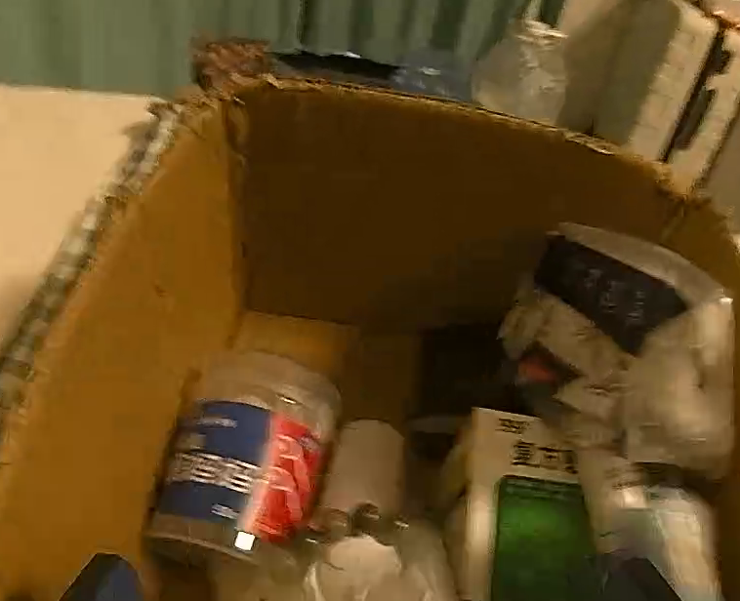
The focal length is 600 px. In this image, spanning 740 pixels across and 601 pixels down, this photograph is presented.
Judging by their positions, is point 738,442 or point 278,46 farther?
point 278,46

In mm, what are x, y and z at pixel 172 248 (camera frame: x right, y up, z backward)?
(-68, 19, -201)

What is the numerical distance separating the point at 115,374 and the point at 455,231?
0.519 ft

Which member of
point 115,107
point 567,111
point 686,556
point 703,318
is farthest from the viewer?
point 567,111

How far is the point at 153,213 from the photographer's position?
0.597 ft

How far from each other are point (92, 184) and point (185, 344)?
0.23 meters

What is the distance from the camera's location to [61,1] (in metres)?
0.73

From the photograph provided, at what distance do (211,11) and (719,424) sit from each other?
1.63 meters

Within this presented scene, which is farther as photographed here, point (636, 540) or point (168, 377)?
point (168, 377)

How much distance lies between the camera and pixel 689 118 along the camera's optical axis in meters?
1.45

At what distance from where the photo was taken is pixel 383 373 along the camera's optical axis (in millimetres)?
300

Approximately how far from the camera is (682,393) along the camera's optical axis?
18.1 cm

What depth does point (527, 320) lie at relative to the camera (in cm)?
24.9

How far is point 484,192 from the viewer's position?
247mm

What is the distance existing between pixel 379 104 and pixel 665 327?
134mm

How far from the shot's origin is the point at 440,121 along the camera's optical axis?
22.9 centimetres

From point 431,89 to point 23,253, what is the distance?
52.76 inches

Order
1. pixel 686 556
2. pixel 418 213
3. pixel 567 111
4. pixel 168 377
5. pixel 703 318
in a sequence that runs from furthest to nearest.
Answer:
pixel 567 111 → pixel 418 213 → pixel 168 377 → pixel 703 318 → pixel 686 556

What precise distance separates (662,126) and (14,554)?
1.74 m

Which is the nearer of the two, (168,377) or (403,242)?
(168,377)

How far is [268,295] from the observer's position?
0.994 ft

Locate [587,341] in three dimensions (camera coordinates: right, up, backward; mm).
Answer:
(82, -14, -217)

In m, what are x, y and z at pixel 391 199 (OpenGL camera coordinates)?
(0.009, 0.043, -0.256)
